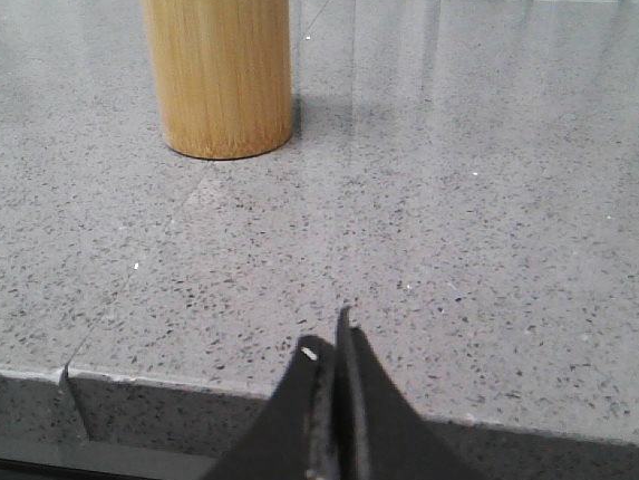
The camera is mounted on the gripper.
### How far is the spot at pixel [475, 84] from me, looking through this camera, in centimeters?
About 42.2 cm

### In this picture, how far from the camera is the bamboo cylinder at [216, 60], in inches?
About 11.2 in

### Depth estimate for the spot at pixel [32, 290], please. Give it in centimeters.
About 22.3 cm

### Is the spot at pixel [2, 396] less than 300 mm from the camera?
Yes

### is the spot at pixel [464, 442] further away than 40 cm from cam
No

